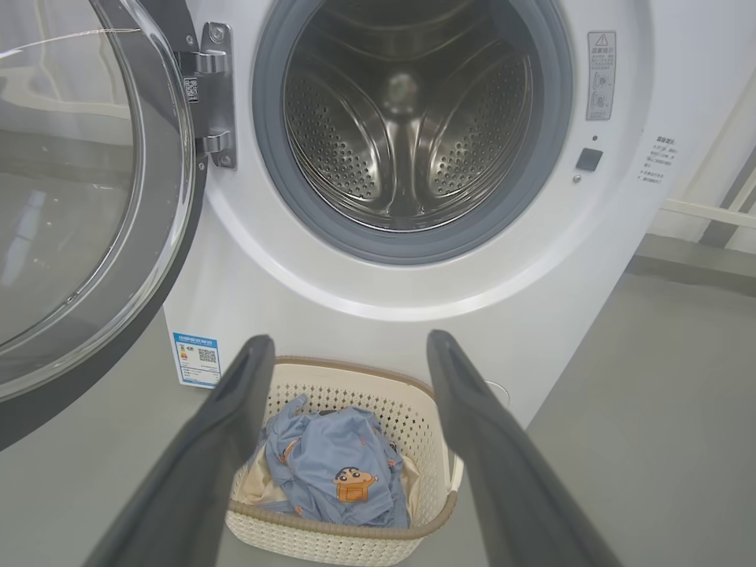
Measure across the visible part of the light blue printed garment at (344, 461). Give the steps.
Physical size ~ 18.0 cm
Endpoints: (265, 456), (402, 465)
Size in pixels = sqrt((402 - 265)**2 + (465 - 456)**2) = 137 px
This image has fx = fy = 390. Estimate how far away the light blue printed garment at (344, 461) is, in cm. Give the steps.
Depth = focal length * physical size / size in pixels = 390 * 18.0 / 137 = 51.2 cm
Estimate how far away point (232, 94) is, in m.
0.39
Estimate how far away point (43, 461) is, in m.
0.50
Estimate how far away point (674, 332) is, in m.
0.99
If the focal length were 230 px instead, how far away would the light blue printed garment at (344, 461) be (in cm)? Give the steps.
Depth = focal length * physical size / size in pixels = 230 * 18.0 / 137 = 30.2 cm
